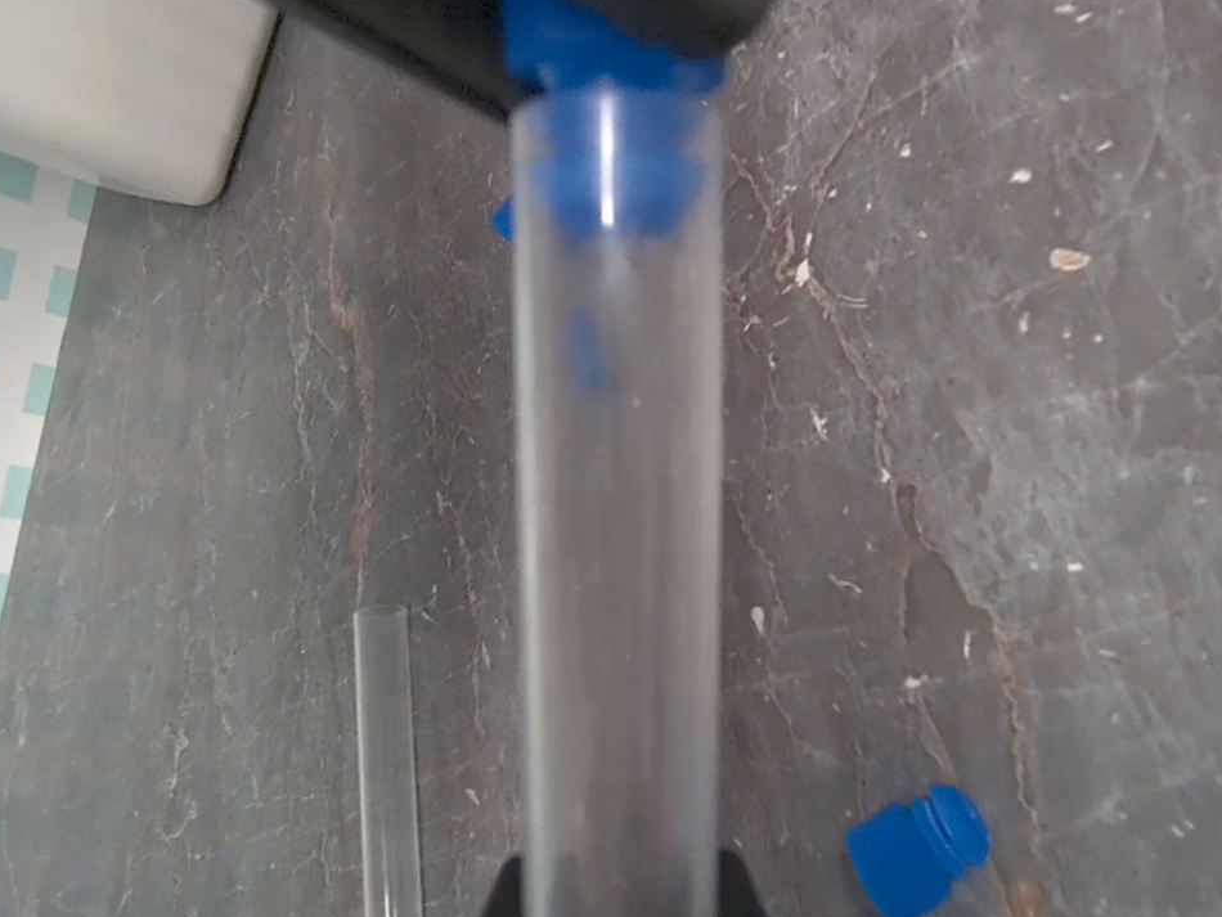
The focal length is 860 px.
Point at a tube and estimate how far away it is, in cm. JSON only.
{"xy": [387, 741], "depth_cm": 24.7}
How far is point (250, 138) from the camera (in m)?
0.393
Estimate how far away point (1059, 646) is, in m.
0.144
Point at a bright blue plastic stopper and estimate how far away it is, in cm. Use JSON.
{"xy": [919, 843], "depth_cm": 14.1}
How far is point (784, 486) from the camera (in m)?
0.183
